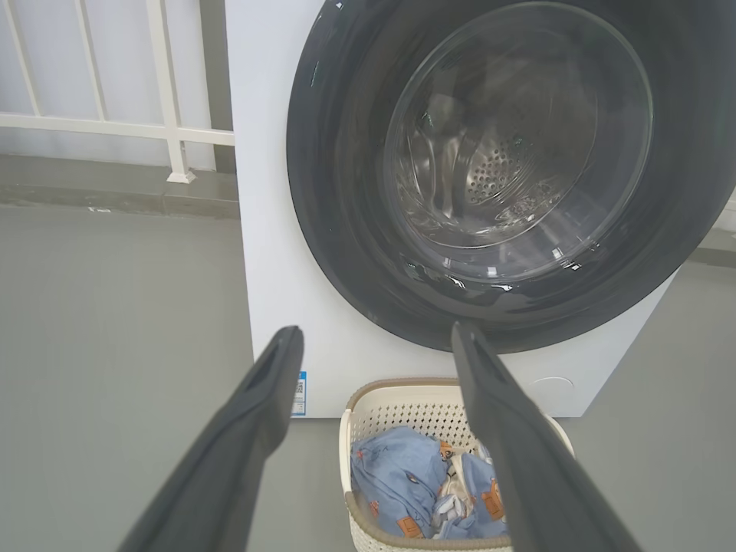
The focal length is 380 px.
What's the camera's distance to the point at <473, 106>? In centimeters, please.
41.2 cm, roughly.
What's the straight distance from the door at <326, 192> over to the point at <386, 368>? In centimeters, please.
I'd say 29.9 cm.
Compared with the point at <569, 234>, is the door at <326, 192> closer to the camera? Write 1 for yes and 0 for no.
1
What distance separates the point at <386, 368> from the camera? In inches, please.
Roughly 22.4 in from the viewpoint.
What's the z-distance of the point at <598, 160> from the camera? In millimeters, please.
I'd estimate 437 mm.
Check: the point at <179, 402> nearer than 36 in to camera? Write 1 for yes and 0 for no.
1
